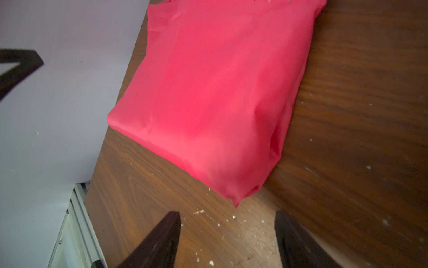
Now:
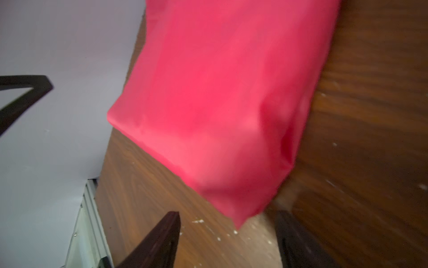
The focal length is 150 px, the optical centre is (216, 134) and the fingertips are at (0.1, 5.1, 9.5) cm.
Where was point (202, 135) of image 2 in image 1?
[206, 134]
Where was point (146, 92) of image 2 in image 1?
[152, 95]
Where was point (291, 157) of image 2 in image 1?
[279, 150]
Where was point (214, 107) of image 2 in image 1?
[216, 108]
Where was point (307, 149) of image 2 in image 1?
[290, 144]
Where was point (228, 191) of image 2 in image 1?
[229, 178]
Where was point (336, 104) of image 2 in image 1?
[311, 110]
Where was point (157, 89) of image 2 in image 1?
[162, 92]
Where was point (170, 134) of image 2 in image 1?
[176, 131]
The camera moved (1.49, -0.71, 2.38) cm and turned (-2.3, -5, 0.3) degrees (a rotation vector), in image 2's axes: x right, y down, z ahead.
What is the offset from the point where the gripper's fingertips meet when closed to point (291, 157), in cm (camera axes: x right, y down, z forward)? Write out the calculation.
Same point in image 1: (279, 150)
Lens distortion: small
With the camera's turn undone = (279, 150) rotated by (2.3, 5, -0.3) degrees = (295, 144)
Parallax in y = 144 - 157 = -13 px
Pixels from centre = 144 - 134 = 10 px
Depth = (focal length * move down - pixels from centre * move ahead) / parallax = (150 * (-0.71) - 10 * 2.38) / (-13) = (-106.5 - 23.8) / (-13) = -130.3 / (-13) = 10.0 cm
Right of the camera = (x - centre x) * depth / focal length = (291 - 216) * 10.0 / 150 = 5.0 cm
Down from the camera = (y - centre y) * depth / focal length = (157 - 134) * 10.0 / 150 = 1.5 cm
From the fingertips = (right, down, depth) - fingertips = (5.0, 1.5, 10.0) - (0.1, 5.1, 9.5) = (4.9, -3.6, 0.5) cm
Between the fingers? no
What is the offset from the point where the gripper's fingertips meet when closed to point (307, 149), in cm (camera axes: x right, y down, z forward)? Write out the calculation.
Same point in image 1: (290, 144)
Lens distortion: small
With the camera's turn undone = (290, 144) rotated by (2.3, 5, -0.3) degrees = (307, 138)
Parallax in y = 138 - 149 = -11 px
Pixels from centre = 138 - 134 = 4 px
Depth = (focal length * move down - pixels from centre * move ahead) / parallax = (150 * (-0.71) - 4 * 2.38) / (-11) = (-106.5 - 9.52) / (-11) = -116.02 / (-11) = 10.5 cm
Right of the camera = (x - centre x) * depth / focal length = (307 - 216) * 10.5 / 150 = 6.4 cm
Down from the camera = (y - centre y) * depth / focal length = (149 - 134) * 10.5 / 150 = 1.1 cm
From the fingertips = (right, down, depth) - fingertips = (6.4, 1.1, 10.5) - (0.1, 5.1, 9.5) = (6.3, -4.0, 1.0) cm
Between the fingers? no
